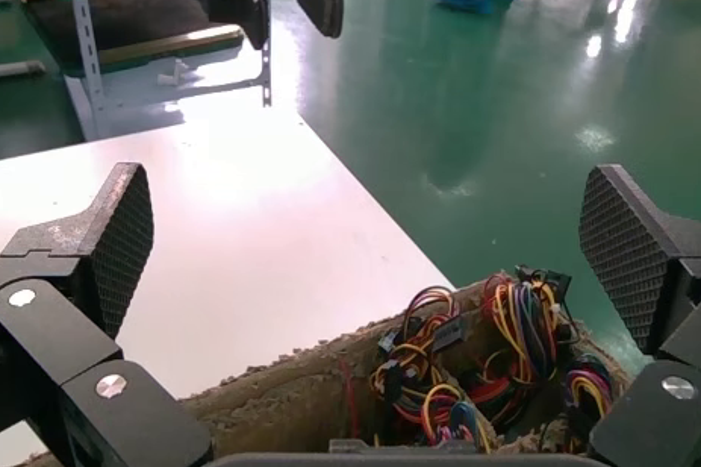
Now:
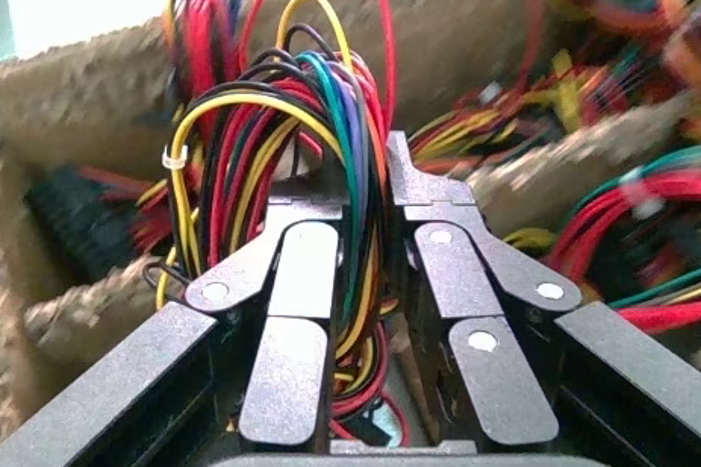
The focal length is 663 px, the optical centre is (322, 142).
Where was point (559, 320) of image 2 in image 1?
on the gripper
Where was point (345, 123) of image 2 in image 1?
out of view
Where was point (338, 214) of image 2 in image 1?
out of view
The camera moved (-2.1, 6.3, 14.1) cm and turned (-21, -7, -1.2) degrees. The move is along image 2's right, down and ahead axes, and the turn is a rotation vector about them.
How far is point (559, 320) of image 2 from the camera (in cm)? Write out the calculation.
Same point in image 1: it moves with the camera, so can't triangulate
Estimated depth ≈ 9.4 cm
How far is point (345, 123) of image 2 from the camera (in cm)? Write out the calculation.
Same point in image 1: out of view, so can't triangulate
Estimated depth ≈ 13.8 cm
